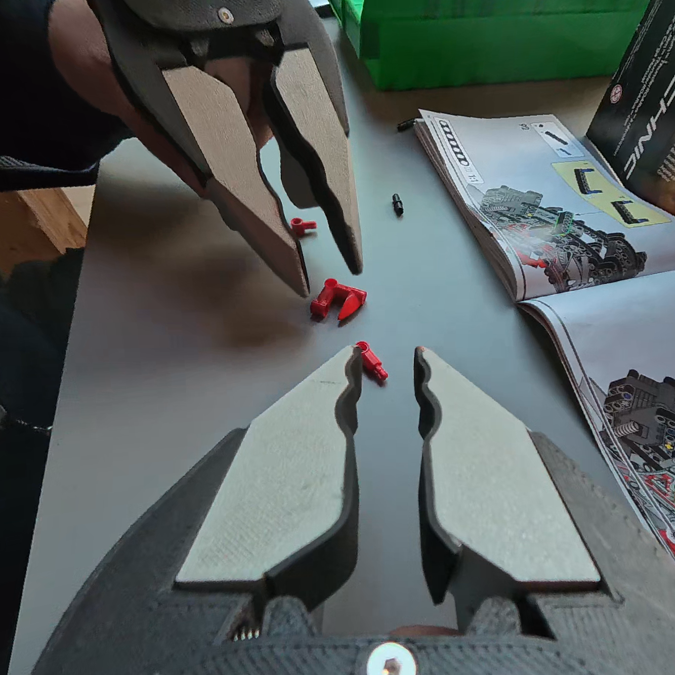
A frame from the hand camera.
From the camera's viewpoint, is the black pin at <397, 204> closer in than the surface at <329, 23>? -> Yes
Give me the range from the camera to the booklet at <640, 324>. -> About 0.192m from the camera.
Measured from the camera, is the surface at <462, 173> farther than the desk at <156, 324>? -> Yes
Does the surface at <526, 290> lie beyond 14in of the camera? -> No
